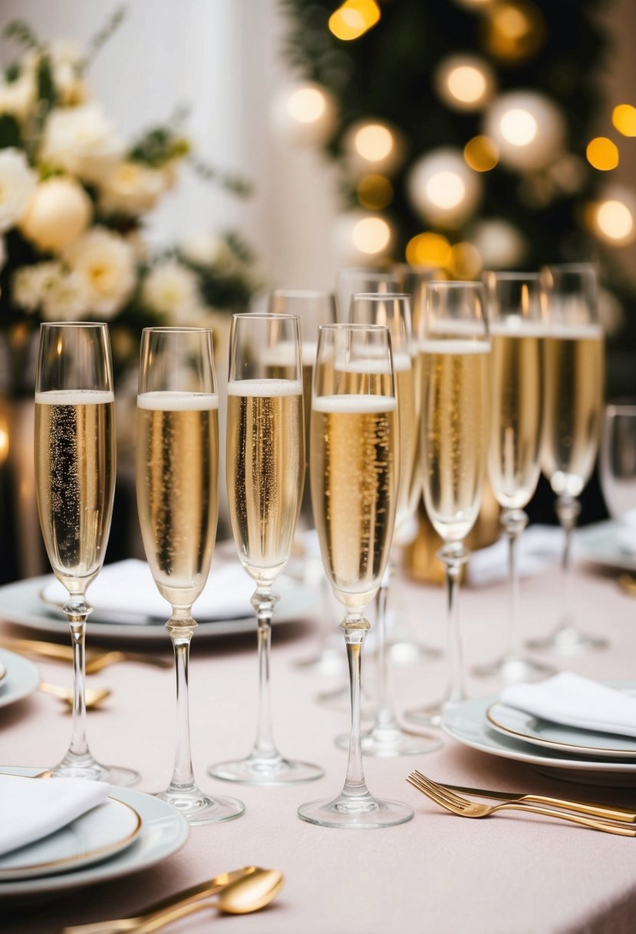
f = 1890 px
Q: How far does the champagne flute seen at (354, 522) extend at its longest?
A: Approximately 23.4 centimeters
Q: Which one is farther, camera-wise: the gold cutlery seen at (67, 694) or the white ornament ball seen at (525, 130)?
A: The white ornament ball
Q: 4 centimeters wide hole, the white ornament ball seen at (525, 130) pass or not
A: No
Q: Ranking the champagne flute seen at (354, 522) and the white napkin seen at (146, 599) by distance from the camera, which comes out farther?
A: The white napkin
